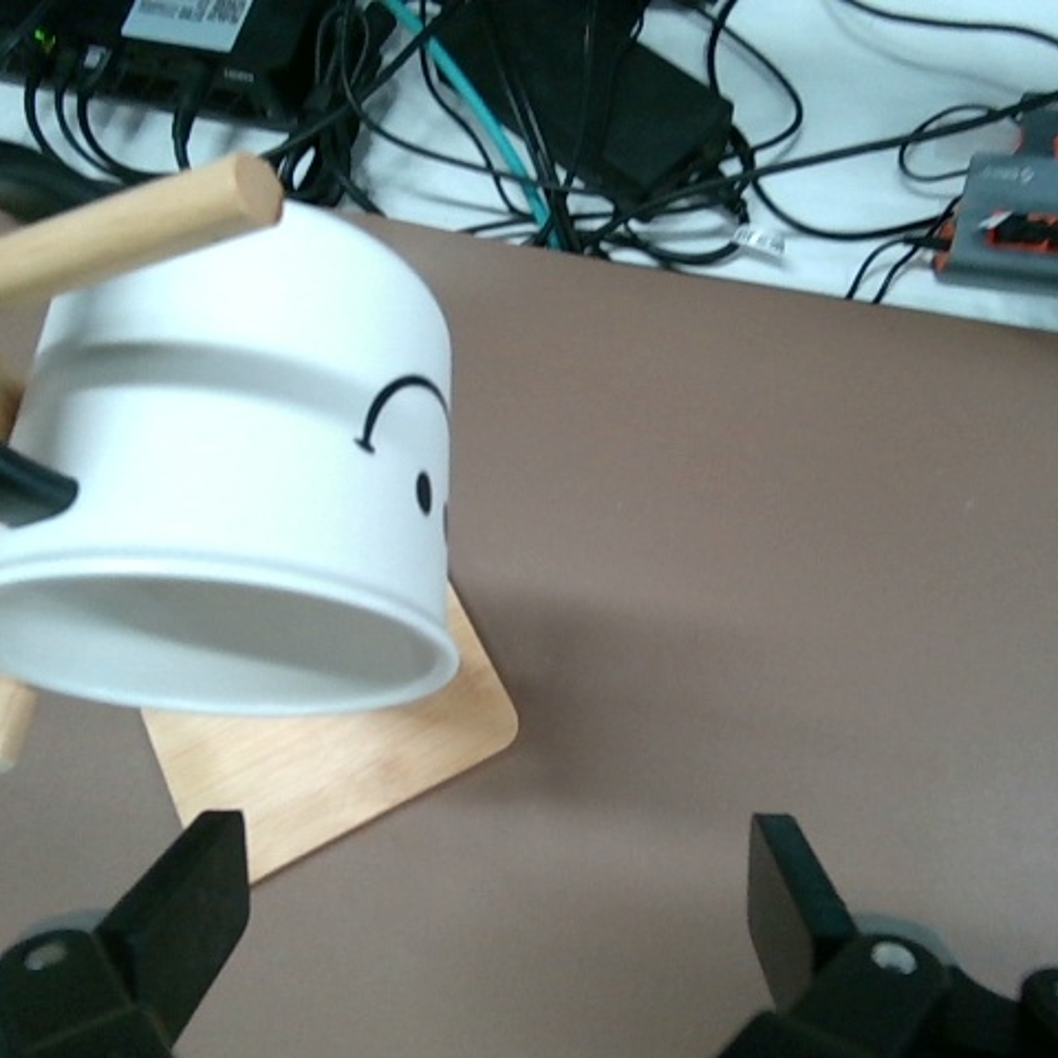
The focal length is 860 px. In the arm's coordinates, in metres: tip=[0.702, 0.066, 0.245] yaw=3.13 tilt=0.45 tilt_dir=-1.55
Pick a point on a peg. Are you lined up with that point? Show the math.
Peg: at (113, 234)
Where the gripper would land: (540, 863)
Offset right in the picture: about -0.047 m
Offset up in the picture: about 0.081 m
Picture right, in the arm's axes = (cos(yaw), sin(yaw)) = (cos(3.13), sin(3.13)) = (-1.000, 0.012)
Picture up, in the arm's axes = (-sin(yaw), cos(yaw)) = (-0.012, -1.000)
Move = offset right * picture right + offset up * picture up = -0.047 * (-1.000, 0.012) + 0.081 * (-0.012, -1.000) = (0.046, -0.082) m
New position = tip + move = (0.702, 0.066) + (0.046, -0.082) = (0.748, -0.016) m
Distance to move = sqrt(0.046^2 + (-0.082)^2) = 0.094 m
Lined up (within 0.02 m)? 0.094 >= 0.02, so no
